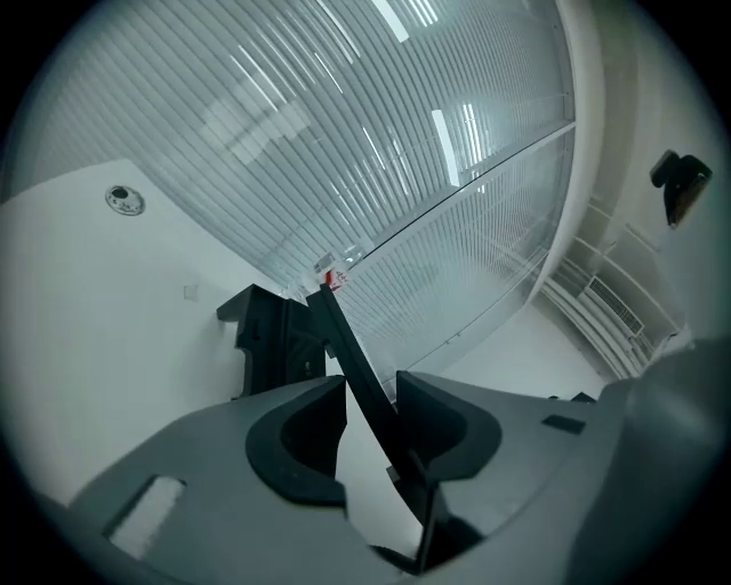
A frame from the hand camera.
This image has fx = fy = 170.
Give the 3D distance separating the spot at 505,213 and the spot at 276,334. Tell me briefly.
Looks like 35.5 inches.
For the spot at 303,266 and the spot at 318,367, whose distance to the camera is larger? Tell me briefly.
Farther: the spot at 303,266
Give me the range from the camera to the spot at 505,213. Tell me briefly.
About 23.3 inches.
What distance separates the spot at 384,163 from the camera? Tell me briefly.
The camera is 13.3 inches from the spot at 384,163.
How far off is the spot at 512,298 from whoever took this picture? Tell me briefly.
About 55.3 inches from the camera.
